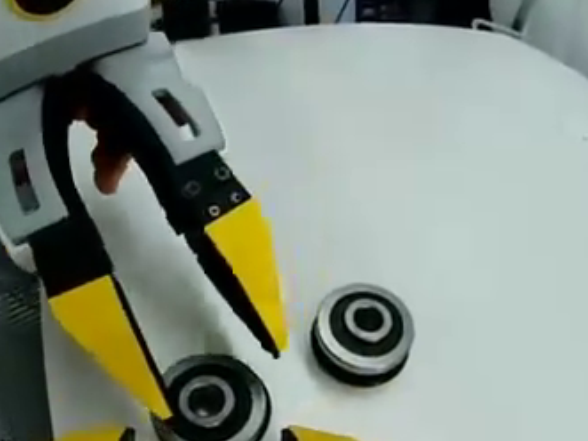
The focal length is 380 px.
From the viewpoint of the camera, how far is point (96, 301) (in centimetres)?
9.6

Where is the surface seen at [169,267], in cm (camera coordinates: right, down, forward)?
(-6.4, 2.4, 18.6)

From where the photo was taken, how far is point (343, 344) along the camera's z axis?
14.0cm

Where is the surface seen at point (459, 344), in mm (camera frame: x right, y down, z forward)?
(81, 56, 161)

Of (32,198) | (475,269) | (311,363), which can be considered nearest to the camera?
(32,198)

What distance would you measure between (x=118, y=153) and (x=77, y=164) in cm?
14.3

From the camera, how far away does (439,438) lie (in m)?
0.13

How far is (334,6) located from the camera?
5.509 feet

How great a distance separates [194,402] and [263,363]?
0.128ft

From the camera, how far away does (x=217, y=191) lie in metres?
0.12

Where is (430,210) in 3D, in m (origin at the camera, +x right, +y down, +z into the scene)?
(0.089, -0.007, 0.232)

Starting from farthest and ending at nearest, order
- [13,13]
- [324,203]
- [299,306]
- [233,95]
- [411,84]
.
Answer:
[411,84] > [233,95] > [324,203] > [299,306] > [13,13]

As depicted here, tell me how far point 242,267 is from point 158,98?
7.0cm

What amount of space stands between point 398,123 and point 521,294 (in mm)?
190

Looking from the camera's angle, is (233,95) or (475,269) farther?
(233,95)

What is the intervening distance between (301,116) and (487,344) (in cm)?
23.5

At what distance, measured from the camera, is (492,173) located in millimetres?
275

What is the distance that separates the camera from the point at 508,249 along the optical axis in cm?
21.1

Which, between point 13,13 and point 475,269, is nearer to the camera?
point 13,13

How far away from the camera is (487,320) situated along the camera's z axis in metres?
0.17

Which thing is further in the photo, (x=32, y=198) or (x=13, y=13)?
(x=32, y=198)

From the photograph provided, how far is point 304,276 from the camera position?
0.19 m

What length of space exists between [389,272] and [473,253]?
6.0 centimetres
